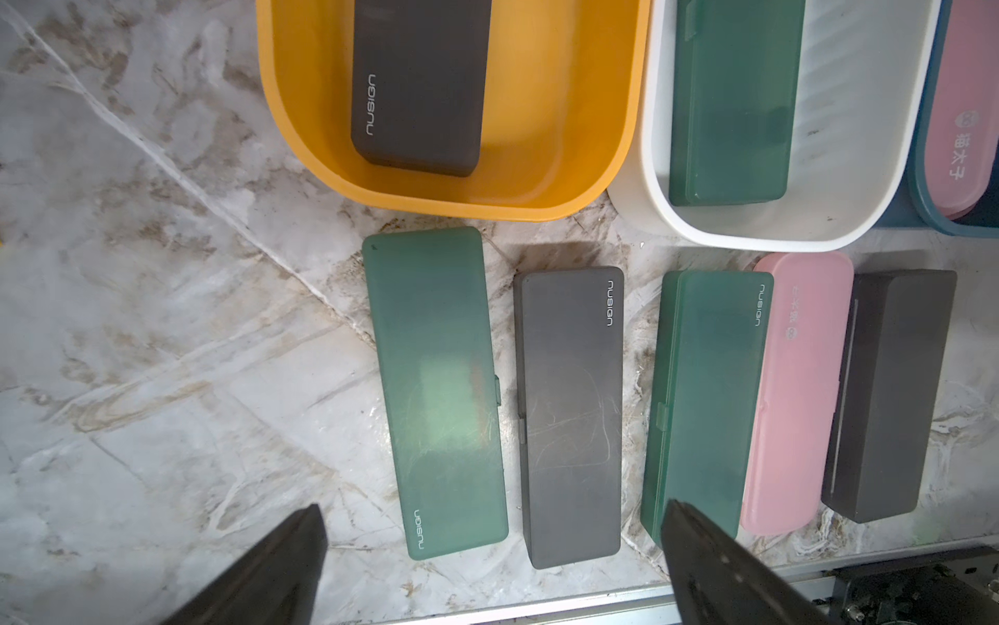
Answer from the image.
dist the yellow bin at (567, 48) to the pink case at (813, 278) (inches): 9.0
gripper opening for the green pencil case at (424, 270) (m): 0.068
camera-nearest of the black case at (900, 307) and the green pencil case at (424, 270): green pencil case
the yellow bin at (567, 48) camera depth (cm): 21.2
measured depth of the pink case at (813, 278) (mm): 252
